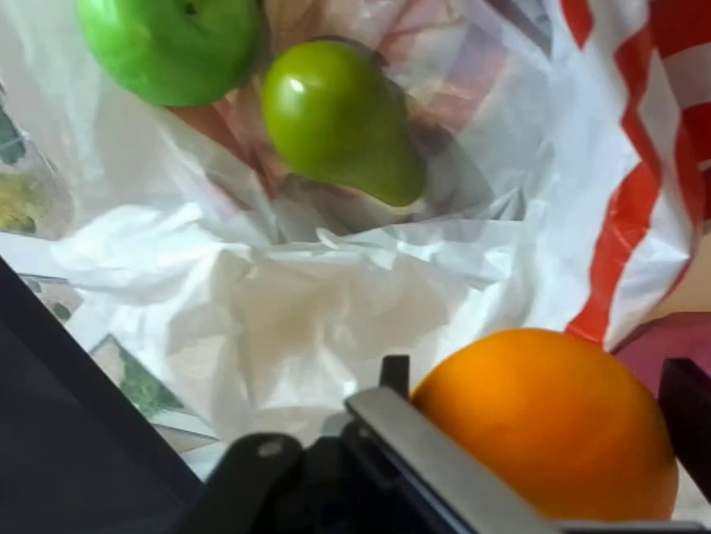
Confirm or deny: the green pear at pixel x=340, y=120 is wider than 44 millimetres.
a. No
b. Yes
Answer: b
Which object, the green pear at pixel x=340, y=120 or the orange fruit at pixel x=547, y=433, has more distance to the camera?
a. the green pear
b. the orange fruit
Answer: a
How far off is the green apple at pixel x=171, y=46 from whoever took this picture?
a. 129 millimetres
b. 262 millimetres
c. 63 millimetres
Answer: b
